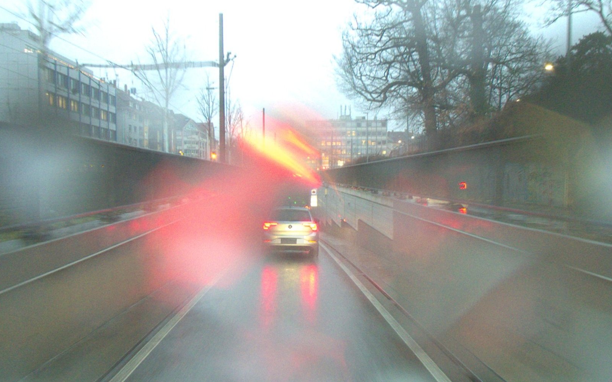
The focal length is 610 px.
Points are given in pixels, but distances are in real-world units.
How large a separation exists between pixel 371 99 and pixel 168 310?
169 ft

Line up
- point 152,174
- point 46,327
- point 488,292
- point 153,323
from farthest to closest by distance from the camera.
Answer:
point 152,174, point 488,292, point 153,323, point 46,327

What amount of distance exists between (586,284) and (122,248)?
5.43 meters

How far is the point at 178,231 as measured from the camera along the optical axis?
12.1 metres

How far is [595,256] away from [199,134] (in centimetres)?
5040

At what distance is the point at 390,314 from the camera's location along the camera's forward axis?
8.42 meters

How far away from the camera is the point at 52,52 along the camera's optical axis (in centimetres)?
958

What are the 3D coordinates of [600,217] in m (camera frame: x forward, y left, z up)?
(5.89, -2.81, -0.25)

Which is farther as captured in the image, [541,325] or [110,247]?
[110,247]

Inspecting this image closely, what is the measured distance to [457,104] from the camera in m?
46.7

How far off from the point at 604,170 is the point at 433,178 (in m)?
6.83

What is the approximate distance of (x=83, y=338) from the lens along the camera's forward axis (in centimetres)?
644

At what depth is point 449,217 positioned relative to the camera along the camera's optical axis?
10.4 m

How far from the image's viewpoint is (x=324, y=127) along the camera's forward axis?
59.2 metres

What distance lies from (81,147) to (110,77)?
29.6 m

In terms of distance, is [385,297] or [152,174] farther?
[152,174]

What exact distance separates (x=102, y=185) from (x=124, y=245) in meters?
0.78

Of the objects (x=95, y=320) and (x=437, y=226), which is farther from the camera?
(x=437, y=226)

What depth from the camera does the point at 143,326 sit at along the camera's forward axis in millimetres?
7113

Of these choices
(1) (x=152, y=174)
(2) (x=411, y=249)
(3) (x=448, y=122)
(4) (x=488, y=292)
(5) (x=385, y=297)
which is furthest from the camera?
(3) (x=448, y=122)

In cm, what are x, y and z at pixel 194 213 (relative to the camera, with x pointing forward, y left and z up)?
(1398, 255, -50)

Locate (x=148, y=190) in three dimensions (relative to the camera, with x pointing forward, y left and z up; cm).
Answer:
(1043, 268, 1)

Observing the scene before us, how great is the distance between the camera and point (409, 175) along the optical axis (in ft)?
48.2
